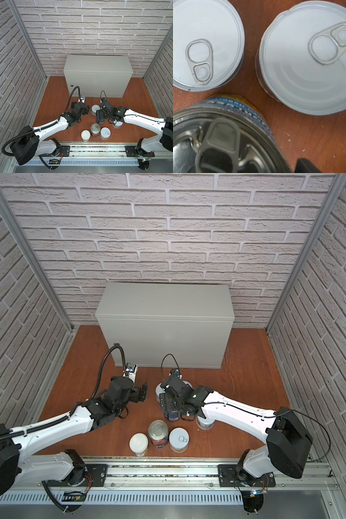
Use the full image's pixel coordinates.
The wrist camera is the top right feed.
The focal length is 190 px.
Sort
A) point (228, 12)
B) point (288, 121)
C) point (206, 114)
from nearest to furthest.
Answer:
point (206, 114), point (228, 12), point (288, 121)

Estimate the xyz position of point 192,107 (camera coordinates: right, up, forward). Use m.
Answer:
(-0.034, -0.010, 0.092)

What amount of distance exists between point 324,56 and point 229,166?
0.097 metres

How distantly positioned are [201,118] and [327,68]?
0.097m

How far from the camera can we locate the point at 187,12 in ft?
0.451

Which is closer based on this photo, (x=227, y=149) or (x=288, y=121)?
(x=227, y=149)

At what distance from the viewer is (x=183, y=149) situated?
0.302ft

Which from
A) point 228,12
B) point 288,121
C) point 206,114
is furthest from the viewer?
point 288,121

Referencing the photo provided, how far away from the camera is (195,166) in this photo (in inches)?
3.66

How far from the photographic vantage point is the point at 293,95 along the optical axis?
0.146 metres

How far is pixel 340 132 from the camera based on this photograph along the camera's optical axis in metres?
0.211

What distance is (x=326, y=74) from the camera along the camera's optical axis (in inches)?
5.84

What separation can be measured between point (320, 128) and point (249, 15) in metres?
0.127

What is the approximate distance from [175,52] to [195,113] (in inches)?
2.74

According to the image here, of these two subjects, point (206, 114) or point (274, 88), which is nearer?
point (206, 114)

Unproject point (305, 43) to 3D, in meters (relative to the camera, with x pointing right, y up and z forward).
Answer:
(0.031, 0.029, 0.147)

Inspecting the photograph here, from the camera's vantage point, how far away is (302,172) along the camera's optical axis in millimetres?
102

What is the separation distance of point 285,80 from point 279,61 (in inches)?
0.51

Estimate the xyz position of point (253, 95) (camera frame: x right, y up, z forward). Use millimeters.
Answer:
(-9, -8, 205)

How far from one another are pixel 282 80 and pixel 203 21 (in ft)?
0.237

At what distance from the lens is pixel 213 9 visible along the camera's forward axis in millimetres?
139

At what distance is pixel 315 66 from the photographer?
0.484ft
